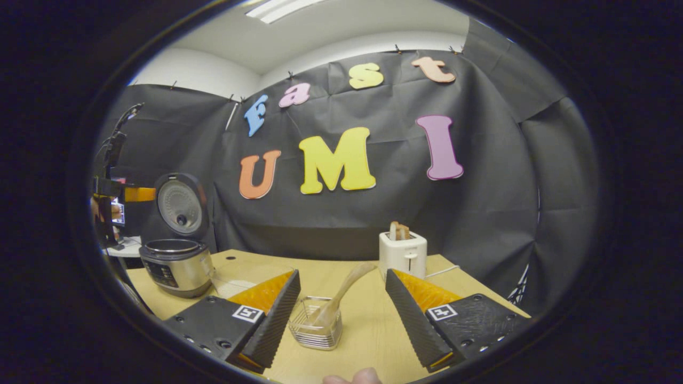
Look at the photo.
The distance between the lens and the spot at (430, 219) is 0.609 metres.
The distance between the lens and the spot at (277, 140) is 0.888 metres.
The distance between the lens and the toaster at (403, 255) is 0.436 metres.
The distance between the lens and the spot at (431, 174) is 0.571 metres.
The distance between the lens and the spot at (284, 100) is 0.910 metres.
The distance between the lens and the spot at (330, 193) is 0.740 metres.
